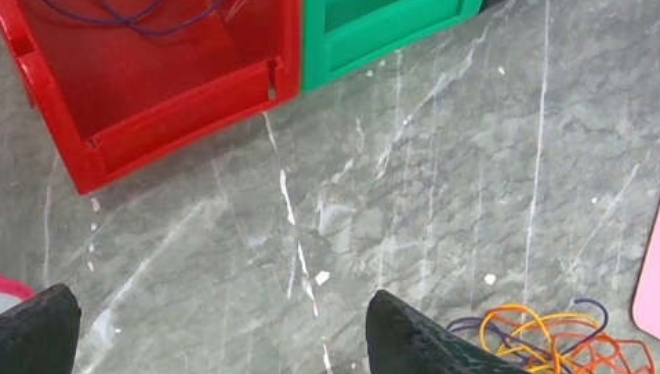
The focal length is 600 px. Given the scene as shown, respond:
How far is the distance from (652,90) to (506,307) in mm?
196

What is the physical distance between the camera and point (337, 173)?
13.58 inches

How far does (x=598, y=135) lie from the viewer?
1.407 ft

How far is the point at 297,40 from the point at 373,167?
0.335 ft

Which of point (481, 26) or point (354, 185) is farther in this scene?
point (481, 26)

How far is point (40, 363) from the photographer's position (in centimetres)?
11.2

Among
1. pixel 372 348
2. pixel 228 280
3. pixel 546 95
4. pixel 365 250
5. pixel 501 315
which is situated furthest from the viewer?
pixel 546 95

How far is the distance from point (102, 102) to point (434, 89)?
0.196m

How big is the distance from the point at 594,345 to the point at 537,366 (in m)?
0.051

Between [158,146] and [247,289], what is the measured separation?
9.3 cm

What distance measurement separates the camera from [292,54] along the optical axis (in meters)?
0.282

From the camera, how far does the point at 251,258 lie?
1.043 ft

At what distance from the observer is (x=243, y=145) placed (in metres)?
0.322

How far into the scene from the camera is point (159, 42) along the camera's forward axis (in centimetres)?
30.6

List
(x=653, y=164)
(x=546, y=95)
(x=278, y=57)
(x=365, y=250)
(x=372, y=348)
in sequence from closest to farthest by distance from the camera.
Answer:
(x=372, y=348) → (x=278, y=57) → (x=365, y=250) → (x=546, y=95) → (x=653, y=164)

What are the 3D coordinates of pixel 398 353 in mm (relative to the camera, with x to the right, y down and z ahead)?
(13, 33, 119)

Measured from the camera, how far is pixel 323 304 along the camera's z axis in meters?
0.333

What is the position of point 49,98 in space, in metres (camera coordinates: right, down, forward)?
(-0.107, -0.034, 0.216)

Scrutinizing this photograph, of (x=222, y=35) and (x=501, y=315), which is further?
(x=501, y=315)

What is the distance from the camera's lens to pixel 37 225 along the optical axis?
27.3 centimetres

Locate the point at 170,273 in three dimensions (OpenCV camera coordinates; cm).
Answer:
(-8.3, 4.5, 29.9)

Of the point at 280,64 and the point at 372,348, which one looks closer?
the point at 372,348

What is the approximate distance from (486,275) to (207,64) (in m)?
0.210
